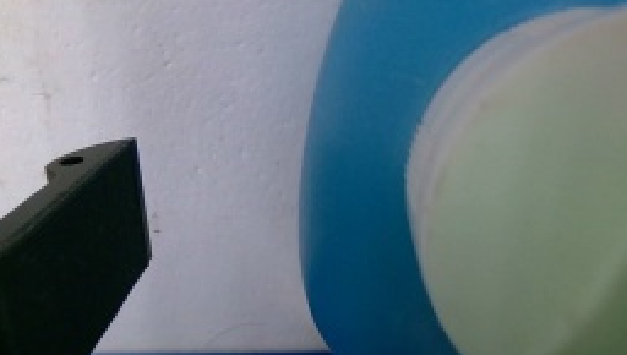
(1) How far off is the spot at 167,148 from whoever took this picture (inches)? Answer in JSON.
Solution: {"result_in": 9.4}
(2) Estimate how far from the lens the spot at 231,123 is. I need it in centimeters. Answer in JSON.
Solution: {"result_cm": 23.3}
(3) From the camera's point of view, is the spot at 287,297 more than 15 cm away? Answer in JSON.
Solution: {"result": true}
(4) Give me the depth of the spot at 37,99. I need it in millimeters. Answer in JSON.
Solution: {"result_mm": 234}
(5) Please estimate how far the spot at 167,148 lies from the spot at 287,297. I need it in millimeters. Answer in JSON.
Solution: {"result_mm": 89}
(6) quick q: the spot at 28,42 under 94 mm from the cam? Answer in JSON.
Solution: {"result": false}
